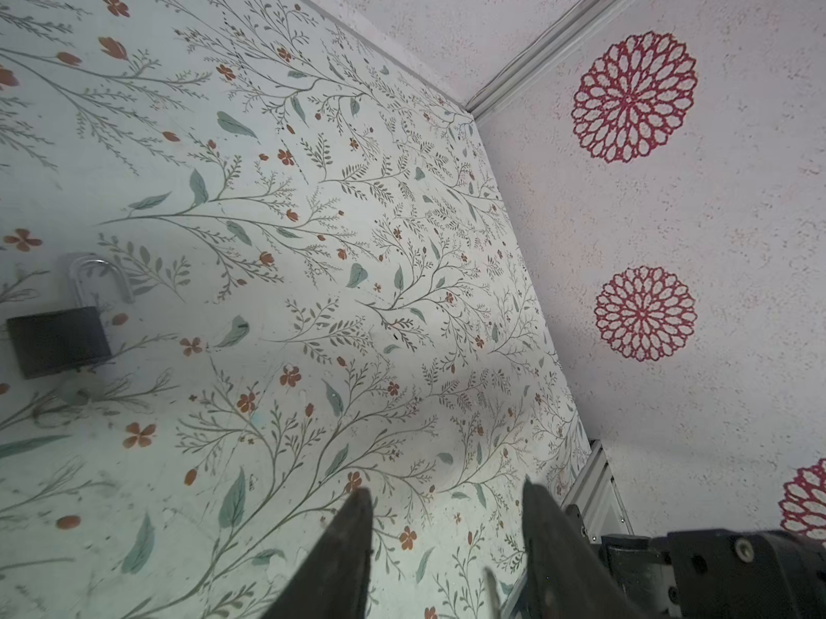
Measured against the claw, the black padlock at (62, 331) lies left.
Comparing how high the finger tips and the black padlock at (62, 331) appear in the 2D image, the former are lower.
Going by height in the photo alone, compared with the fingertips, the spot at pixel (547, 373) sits higher.
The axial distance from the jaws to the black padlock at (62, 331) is 0.096 m.
